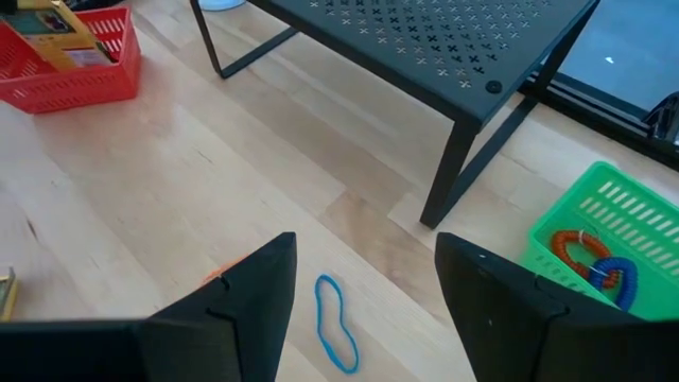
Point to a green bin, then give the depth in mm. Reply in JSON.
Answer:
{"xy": [594, 229], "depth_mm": 321}

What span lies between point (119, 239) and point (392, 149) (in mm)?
287

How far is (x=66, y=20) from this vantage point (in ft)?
1.144

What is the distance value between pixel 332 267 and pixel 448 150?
0.481 ft

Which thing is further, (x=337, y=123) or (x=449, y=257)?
(x=337, y=123)

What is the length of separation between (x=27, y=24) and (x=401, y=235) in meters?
0.435

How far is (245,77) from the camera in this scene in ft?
1.440

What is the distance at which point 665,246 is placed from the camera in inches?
11.37

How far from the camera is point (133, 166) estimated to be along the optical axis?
0.370 meters

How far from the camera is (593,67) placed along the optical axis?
0.442 m

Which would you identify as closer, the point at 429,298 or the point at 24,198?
the point at 429,298

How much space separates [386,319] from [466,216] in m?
0.127

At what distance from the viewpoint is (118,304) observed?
0.967 ft

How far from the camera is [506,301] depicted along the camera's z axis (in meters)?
0.070

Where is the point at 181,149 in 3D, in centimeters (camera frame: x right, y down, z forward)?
(-17.3, -4.5, 38.1)

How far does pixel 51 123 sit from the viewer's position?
402mm

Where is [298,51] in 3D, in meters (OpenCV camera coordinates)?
(-0.053, -0.186, 0.463)

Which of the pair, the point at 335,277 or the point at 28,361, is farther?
the point at 335,277
